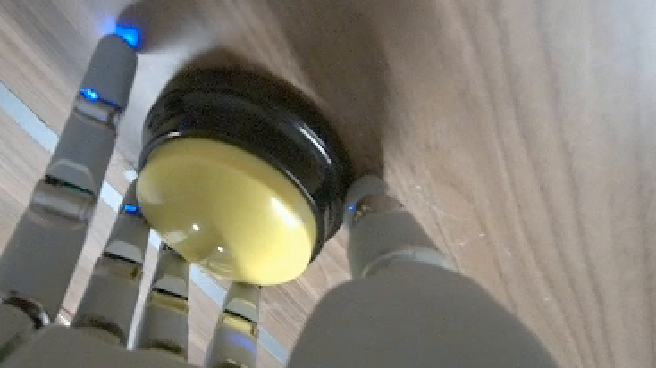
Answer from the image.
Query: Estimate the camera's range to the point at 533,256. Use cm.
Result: 15.2 centimeters.
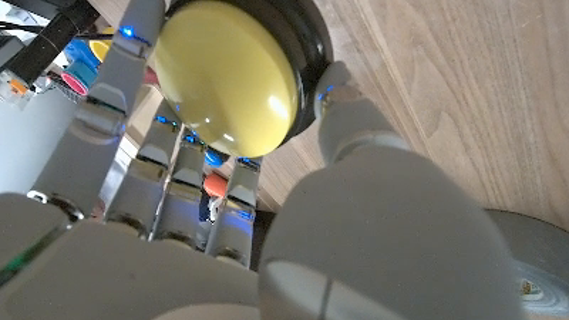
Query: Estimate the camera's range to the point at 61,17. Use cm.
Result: 42.0 centimeters.
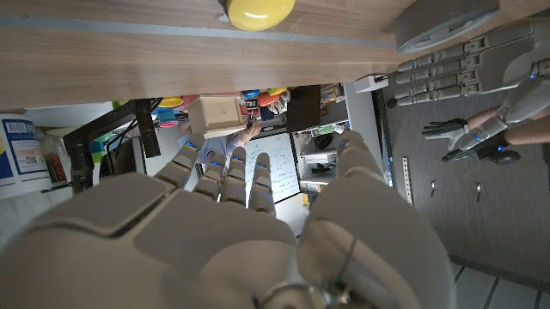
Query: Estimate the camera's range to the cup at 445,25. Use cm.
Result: 30.3 centimeters.
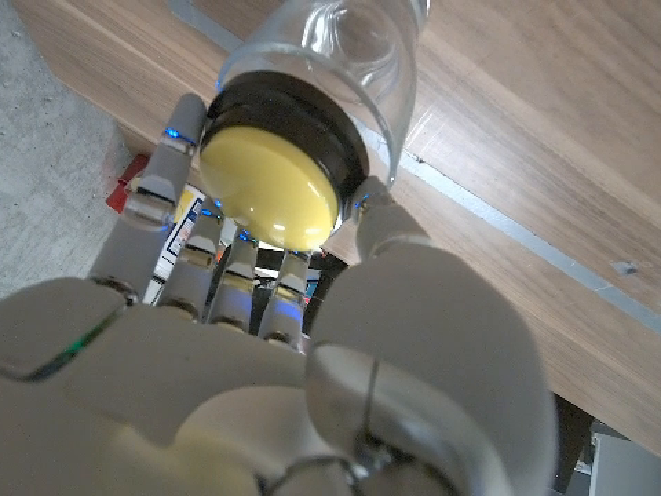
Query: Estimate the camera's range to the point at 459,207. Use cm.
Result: 31.1 centimeters.
